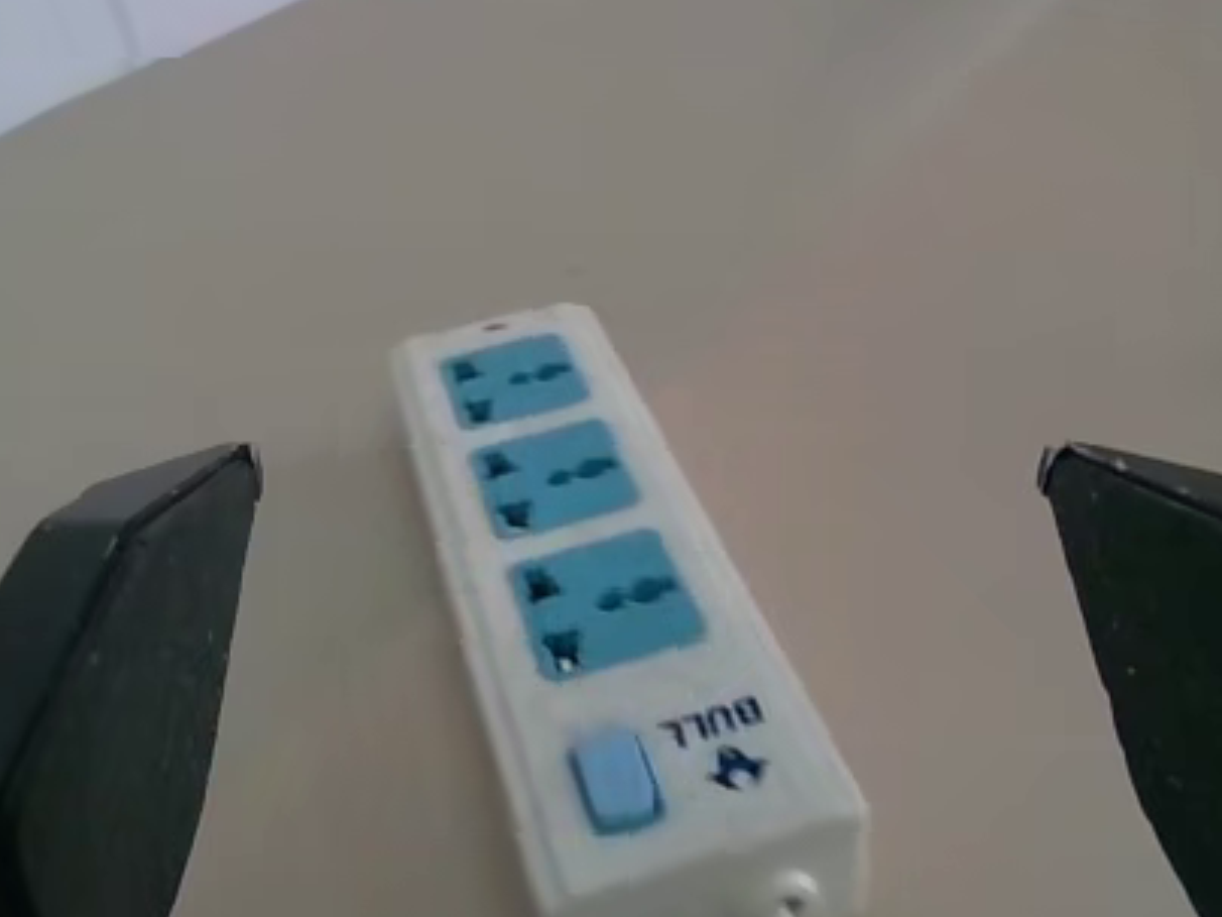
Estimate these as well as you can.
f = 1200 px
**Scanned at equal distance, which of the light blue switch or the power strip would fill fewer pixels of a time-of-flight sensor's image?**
the light blue switch

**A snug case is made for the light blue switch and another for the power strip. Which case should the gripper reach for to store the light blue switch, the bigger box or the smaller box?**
the smaller box

